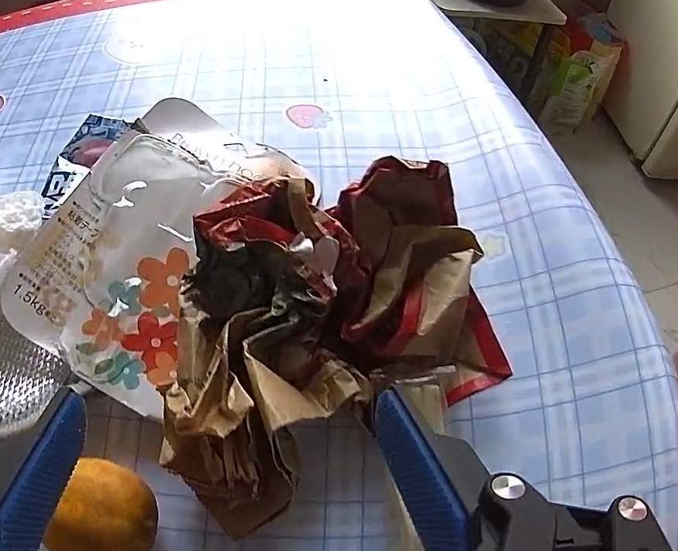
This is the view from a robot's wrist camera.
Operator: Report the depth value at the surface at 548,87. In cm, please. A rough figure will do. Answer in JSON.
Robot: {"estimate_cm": 128}
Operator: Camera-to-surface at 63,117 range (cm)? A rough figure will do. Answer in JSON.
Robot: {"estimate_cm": 30}
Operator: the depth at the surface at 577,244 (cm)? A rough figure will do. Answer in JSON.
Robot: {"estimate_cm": 23}
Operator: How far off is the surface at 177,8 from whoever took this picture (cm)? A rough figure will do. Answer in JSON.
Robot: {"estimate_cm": 38}
